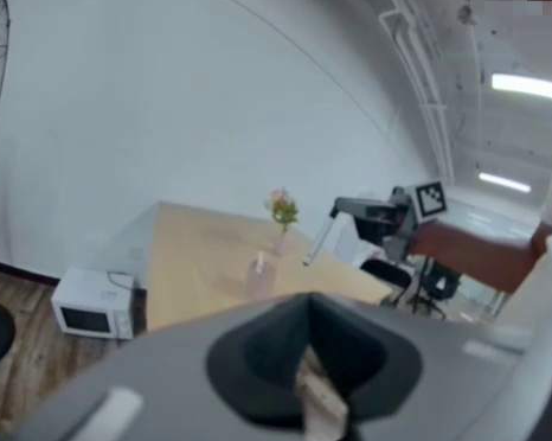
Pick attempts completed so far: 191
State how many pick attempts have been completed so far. So far, 191 pick attempts have been completed.
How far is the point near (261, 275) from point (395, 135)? I get 266.1 centimeters.
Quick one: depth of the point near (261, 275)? Roughly 49.2 centimeters from the viewpoint.
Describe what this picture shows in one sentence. A wrist or hand-held camera looks over a light wooden table with a small bunch of flowers and a translucent pinkish object on it, while another gripper with a square black-and-white marker is held out from the right and a white microwave sits on the floor to the left.
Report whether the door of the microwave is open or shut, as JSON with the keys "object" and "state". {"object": "microwave door", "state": "shut"}
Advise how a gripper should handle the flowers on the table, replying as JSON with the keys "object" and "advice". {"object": "flowers", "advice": "Approach slowly, hold them low down below the blooms with a light grip, and keep them upright while moving."}
